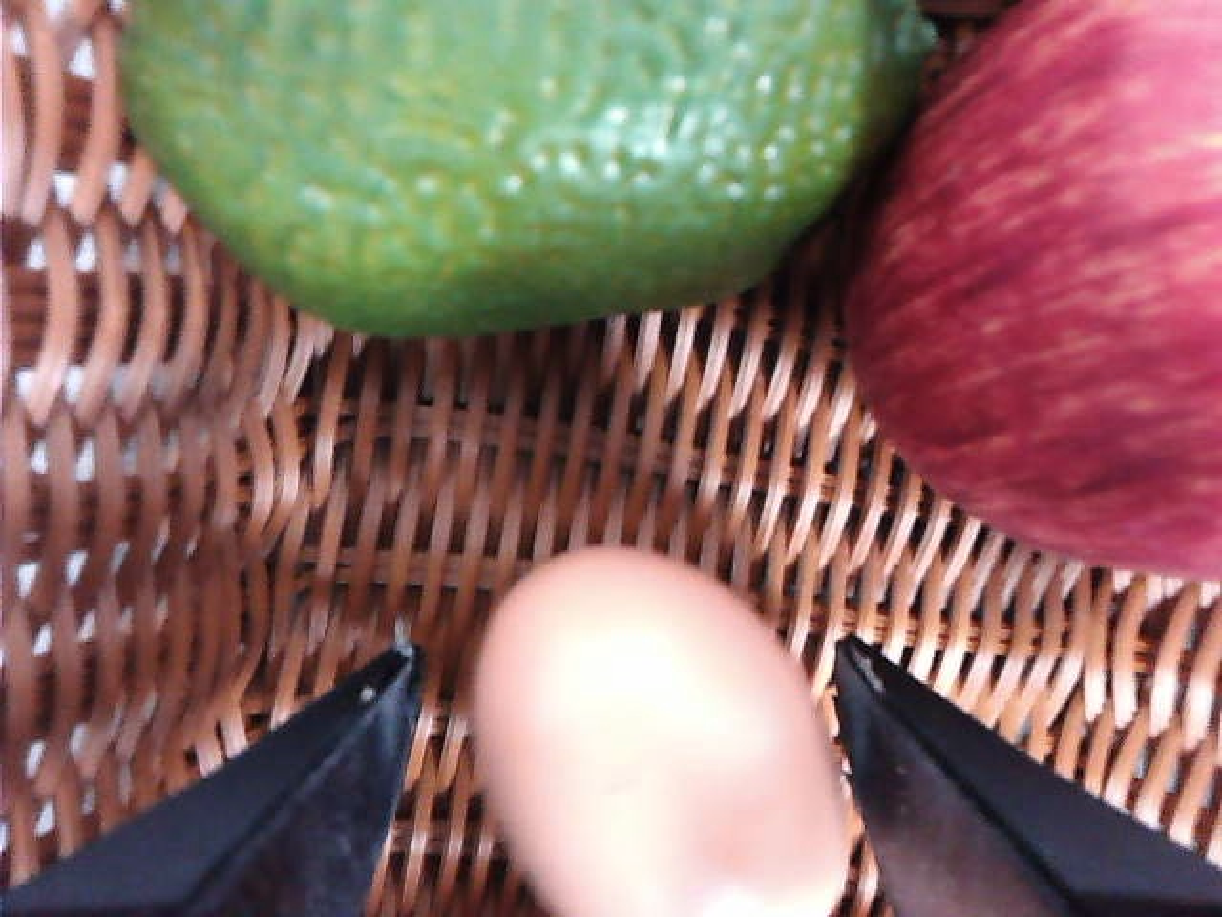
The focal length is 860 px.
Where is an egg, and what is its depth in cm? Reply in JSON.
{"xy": [659, 736], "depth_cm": 9.9}
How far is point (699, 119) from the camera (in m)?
0.079
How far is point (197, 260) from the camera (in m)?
0.104
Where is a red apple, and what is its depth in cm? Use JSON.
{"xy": [1053, 289], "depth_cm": 7.4}
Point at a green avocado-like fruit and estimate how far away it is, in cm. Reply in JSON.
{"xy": [506, 153], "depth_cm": 7.6}
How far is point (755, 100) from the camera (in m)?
0.080
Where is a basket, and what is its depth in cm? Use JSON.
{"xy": [230, 554], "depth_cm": 11.9}
